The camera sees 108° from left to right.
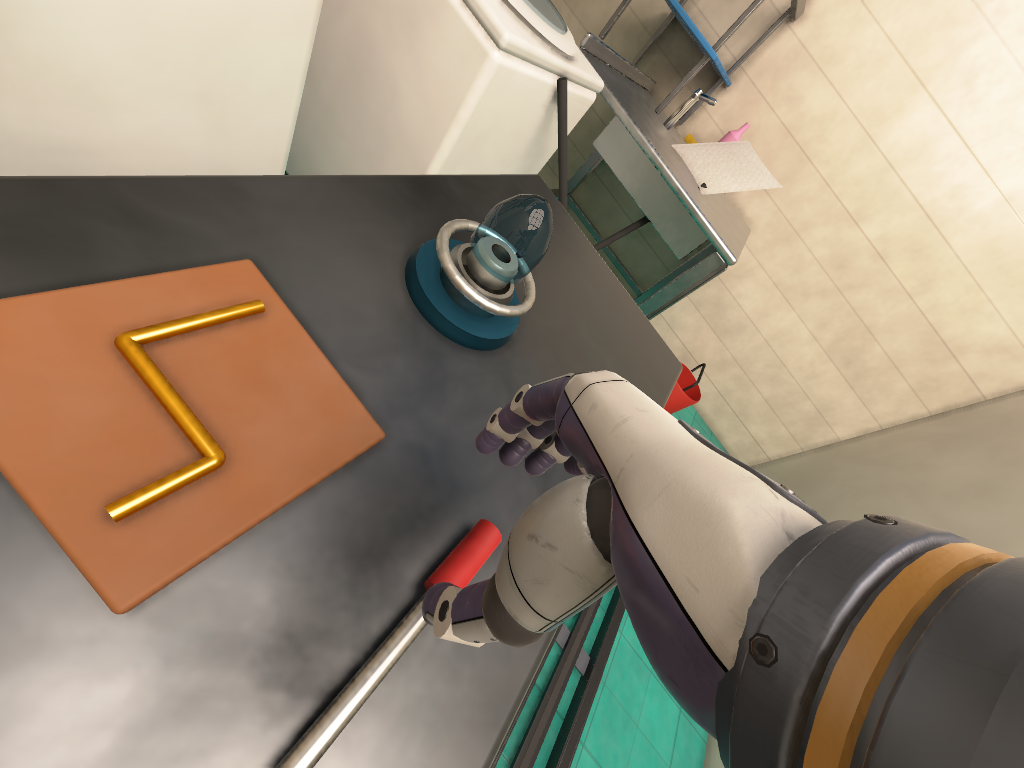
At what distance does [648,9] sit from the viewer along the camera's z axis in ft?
6.180

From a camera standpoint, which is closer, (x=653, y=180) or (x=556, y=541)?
(x=556, y=541)

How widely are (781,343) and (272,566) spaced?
265.2 cm

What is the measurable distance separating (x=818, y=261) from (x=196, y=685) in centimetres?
260.9

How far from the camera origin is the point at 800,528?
0.069 metres

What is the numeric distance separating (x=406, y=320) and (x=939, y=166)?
249.5cm

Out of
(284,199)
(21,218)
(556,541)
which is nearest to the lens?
(556,541)

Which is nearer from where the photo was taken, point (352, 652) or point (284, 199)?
point (352, 652)

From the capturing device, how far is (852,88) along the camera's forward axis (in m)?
1.640

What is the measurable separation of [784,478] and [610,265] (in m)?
1.725

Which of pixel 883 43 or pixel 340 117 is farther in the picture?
pixel 883 43

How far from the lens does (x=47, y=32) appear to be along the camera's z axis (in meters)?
0.420

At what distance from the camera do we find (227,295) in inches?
8.34

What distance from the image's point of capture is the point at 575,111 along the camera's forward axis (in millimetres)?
1228

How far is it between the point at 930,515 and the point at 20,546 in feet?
7.953

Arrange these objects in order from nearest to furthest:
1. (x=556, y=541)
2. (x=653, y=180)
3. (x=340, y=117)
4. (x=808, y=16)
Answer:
1. (x=556, y=541)
2. (x=340, y=117)
3. (x=653, y=180)
4. (x=808, y=16)

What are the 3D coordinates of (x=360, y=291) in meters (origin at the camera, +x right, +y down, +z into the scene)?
(-0.115, -0.070, 0.283)

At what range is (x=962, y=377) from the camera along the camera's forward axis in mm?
1841

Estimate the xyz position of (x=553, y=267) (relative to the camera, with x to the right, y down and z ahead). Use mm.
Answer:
(54, -152, 486)

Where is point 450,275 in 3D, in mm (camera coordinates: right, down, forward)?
(-48, -84, 288)

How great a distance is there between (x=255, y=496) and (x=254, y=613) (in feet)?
0.168

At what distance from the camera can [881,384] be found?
79.55 inches

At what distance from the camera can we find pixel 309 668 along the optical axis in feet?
0.561
